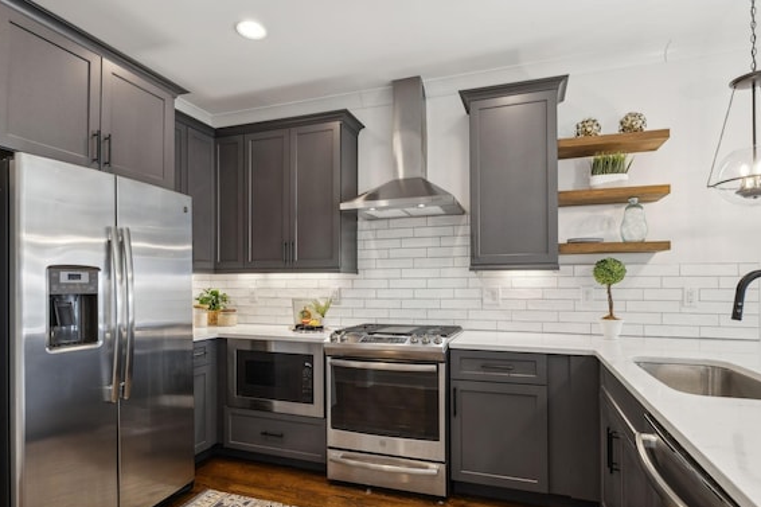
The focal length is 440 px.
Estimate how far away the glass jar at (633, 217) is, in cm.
264.1
